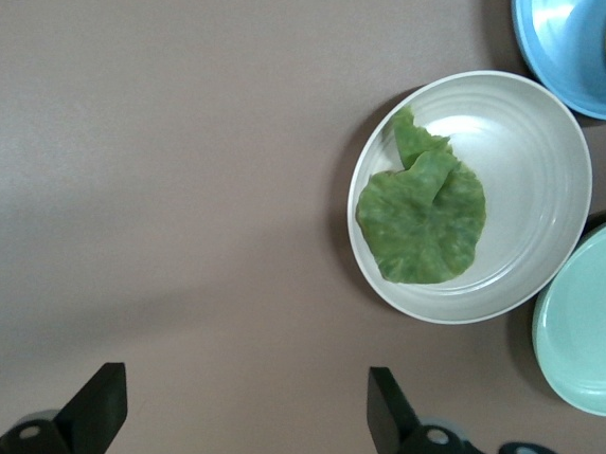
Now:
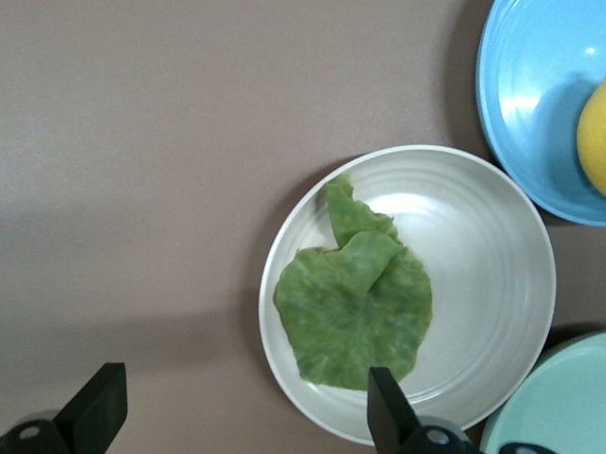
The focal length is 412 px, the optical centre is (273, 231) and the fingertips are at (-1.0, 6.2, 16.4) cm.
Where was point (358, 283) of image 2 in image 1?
[424, 195]
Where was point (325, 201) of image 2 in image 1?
[391, 131]
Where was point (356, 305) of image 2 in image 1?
[423, 214]
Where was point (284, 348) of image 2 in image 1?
[368, 256]
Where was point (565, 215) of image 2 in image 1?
[598, 115]
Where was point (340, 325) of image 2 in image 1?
[411, 232]
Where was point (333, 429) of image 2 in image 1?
[414, 313]
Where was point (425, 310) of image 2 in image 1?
[479, 212]
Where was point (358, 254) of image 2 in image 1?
[423, 171]
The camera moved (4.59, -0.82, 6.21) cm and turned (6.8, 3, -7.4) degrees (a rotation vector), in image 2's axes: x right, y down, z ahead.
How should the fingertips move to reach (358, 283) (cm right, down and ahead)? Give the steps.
In image 1: (424, 195)
Lens distortion: small
Without the rotation = (424, 195) rotated by (-6.8, -3, 7.4) degrees = (400, 262)
Parallax in x = 400 − 358 = 42 px
Pixels from centre = 400 − 273 = 127 px
Depth = (focal length × move right − pixels from centre × move ahead) ÷ parallax = (412 × 4.59 − 127 × 6.21) ÷ 42 = (1891.08 − 788.67) ÷ 42 = 1102.41 ÷ 42 = 26.2 cm
Right of the camera = (x − centre x) × depth ÷ focal length = (358 − 273) × 26.2 ÷ 412 = 5.4 cm
Down from the camera = (y − centre y) × depth ÷ focal length = (283 − 231) × 26.2 ÷ 412 = 3.3 cm
Offset = (right, down, depth) − fingertips = (5.4, 3.3, 26.2) − (-1.0, 6.2, 16.4) = (6.4, -2.9, 9.8) cm
Between the fingers? no
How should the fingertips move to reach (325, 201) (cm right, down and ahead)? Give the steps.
In image 1: (391, 131)
Lens distortion: small
Without the rotation = (391, 131) rotated by (-6.8, -3, 7.4) degrees = (374, 196)
Parallax in x = 374 − 325 = 49 px
Pixels from centre = 374 − 273 = 101 px
Depth = (focal length × move right − pixels from centre × move ahead) ÷ parallax = (412 × 4.59 − 101 × 6.21) ÷ 49 = (1891.08 − 627.21) ÷ 49 = 1263.87 ÷ 49 = 25.8 cm
Right of the camera = (x − centre x) × depth ÷ focal length = (325 − 273) × 25.8 ÷ 412 = 3.3 cm
Down from the camera = (y − centre y) × depth ÷ focal length = (201 − 231) × 25.8 ÷ 412 = -1.9 cm
Offset = (right, down, depth) − fingertips = (3.3, -1.9, 25.8) − (-1.0, 6.2, 16.4) = (4.3, -8.1, 9.4) cm
Between the fingers? no
